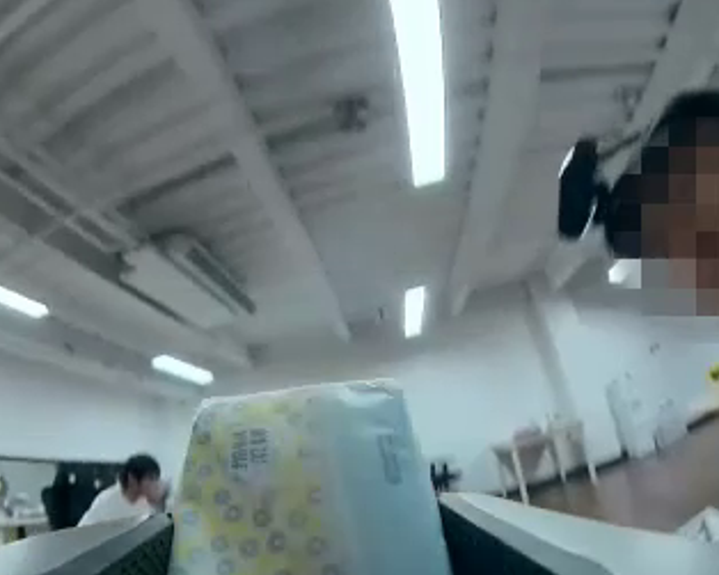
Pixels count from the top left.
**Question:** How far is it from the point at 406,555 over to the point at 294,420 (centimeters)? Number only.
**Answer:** 4.9

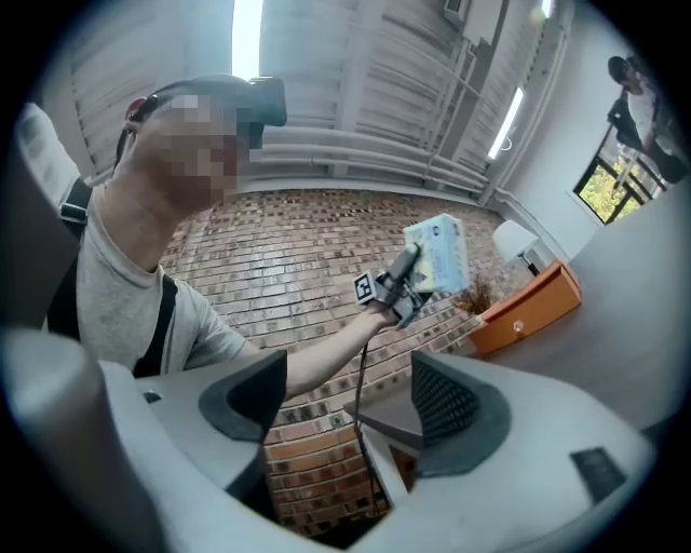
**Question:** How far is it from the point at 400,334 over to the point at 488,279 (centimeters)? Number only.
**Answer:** 99.3

